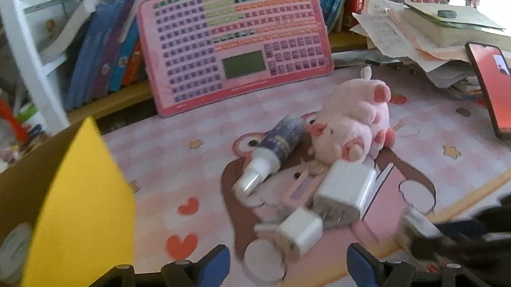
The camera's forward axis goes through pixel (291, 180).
Output the position of the red phone relative to the camera: x, y, z in metres, axes x right, y down, z forward.
=> (0.305, -0.152, 0.296)
